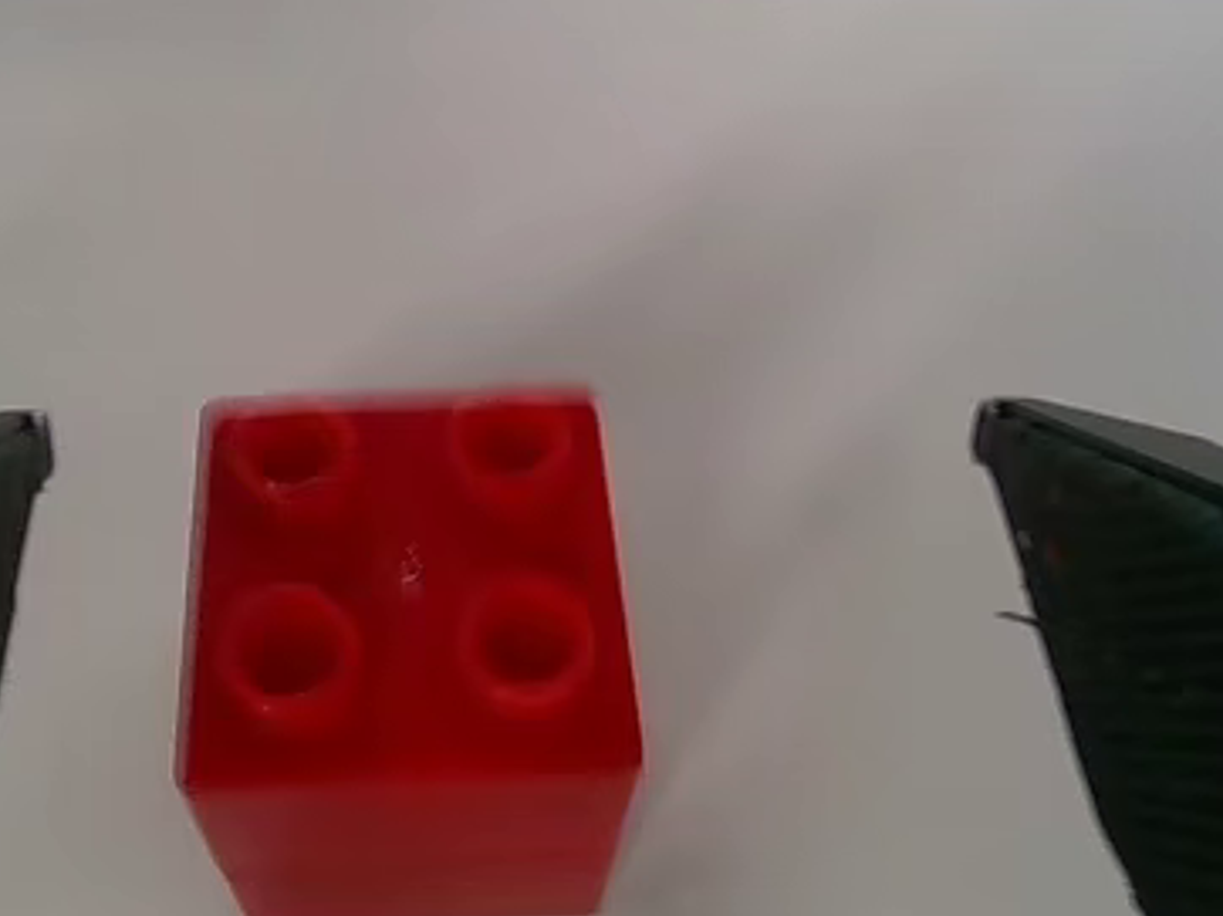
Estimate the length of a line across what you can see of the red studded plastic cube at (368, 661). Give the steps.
True size ≈ 3.3 cm
Edge pixels: (188, 666), (630, 655)
Apparent size = √((630 - 188)² + (666 - 655)²) = 442 px
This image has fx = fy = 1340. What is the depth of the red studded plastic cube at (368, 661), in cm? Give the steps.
Distance from the camera = focal length · true size / apparent size = 1340 · 3.3 / 442 = 10.0 cm
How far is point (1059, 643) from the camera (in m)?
0.093
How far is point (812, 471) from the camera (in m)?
0.145
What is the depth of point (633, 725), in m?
0.096
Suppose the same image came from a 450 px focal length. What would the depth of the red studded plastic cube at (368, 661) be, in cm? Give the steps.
Distance from the camera = focal length · true size / apparent size = 450 · 3.3 / 442 = 3.4 cm
